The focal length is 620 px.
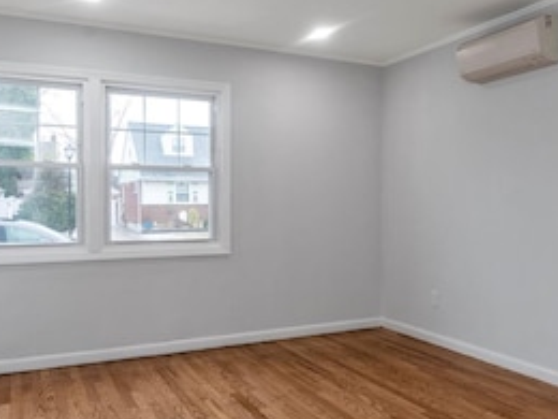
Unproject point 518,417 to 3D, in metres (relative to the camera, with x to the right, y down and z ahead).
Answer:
(1.36, 1.18, 3.34)

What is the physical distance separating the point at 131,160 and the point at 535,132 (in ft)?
10.2

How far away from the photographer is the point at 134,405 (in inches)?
155

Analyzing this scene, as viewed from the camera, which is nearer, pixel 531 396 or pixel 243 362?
pixel 531 396

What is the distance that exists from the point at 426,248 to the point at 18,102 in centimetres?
335

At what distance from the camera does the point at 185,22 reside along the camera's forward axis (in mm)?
4857

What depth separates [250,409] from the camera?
3.73 m

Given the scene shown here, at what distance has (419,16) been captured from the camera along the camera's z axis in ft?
14.5

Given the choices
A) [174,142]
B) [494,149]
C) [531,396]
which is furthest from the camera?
[174,142]

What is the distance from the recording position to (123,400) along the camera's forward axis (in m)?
4.02

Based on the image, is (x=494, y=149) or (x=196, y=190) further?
(x=196, y=190)

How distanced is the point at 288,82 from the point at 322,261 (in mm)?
1633

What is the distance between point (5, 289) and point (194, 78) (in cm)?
209

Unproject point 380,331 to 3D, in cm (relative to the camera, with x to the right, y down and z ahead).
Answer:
(97, 114, 569)

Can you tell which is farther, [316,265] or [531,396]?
[316,265]

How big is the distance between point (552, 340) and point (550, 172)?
112cm

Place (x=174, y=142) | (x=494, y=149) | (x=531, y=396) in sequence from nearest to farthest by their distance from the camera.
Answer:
(x=531, y=396), (x=494, y=149), (x=174, y=142)

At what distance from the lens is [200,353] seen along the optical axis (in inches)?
203

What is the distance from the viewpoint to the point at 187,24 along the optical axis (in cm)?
491

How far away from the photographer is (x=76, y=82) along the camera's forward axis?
16.2 feet

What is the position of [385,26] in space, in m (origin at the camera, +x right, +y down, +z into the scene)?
(0.84, -1.41, 4.72)

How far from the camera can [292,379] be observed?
431 cm

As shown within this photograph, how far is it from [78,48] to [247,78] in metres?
1.31
